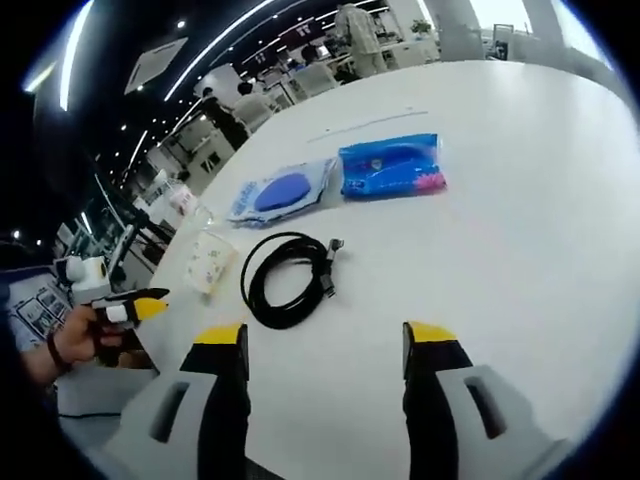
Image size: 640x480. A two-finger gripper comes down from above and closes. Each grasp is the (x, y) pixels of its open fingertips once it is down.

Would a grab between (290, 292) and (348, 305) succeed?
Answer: Yes

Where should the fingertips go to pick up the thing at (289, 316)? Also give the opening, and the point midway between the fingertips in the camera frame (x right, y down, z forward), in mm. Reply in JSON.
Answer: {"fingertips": [[266, 246], [290, 267]], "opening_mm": 62, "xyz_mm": [-56, 23, 251]}

